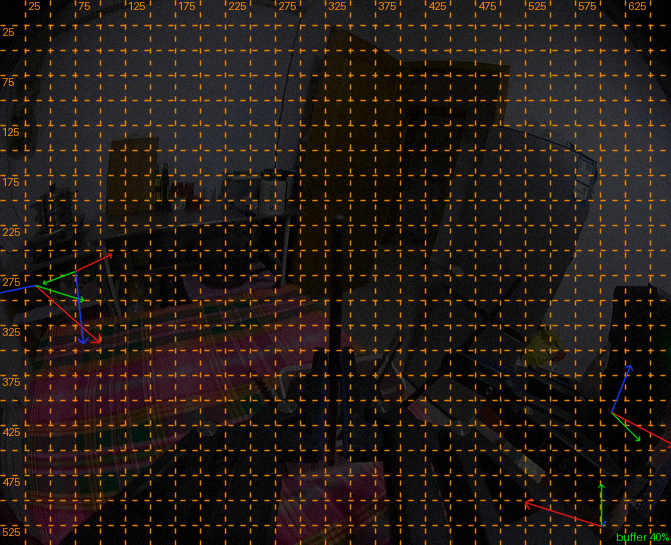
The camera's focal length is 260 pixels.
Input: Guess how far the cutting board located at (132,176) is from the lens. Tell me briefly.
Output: 101.0 cm or so.
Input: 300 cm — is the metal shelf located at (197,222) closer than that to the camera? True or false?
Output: true
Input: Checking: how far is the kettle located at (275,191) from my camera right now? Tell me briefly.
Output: 124.1 cm, roughly.
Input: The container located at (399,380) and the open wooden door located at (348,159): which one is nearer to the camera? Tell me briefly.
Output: The container sits closer.
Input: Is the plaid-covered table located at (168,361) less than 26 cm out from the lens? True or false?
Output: false
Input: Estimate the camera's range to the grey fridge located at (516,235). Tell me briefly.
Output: About 79.5 cm.
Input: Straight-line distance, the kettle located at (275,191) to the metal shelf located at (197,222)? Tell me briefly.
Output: Around 42.5 cm.
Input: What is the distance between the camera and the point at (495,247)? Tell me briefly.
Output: 87.8 cm or so.
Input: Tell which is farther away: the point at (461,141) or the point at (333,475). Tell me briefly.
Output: Looks like the point at (461,141).
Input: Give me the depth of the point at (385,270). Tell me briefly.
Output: Maybe 272.9 cm.
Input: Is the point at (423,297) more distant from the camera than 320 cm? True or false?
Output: false
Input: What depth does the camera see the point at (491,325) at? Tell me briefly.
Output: Roughly 94.0 cm.
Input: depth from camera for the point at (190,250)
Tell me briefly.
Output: The depth is 139.1 cm.
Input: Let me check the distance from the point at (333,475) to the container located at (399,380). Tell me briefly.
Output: Close to 16.9 cm.
